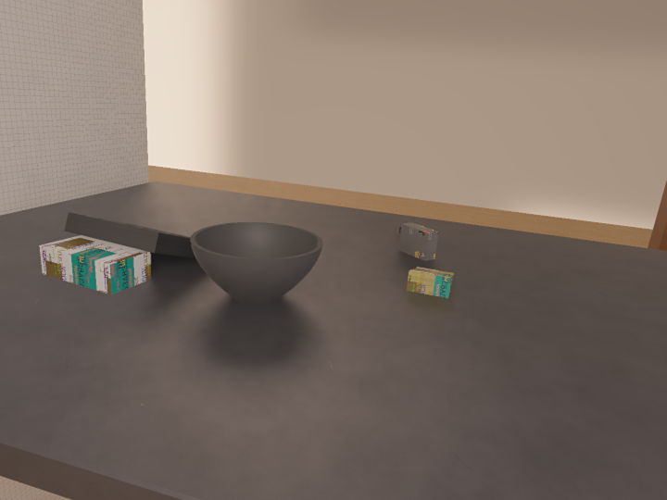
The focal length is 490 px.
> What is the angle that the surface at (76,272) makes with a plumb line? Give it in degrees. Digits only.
0
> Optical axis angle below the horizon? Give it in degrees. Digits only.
17
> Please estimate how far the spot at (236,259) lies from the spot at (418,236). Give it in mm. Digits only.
331
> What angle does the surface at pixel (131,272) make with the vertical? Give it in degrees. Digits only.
0
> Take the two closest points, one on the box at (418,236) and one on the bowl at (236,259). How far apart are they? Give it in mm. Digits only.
205
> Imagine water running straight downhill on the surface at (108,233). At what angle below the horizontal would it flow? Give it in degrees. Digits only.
70
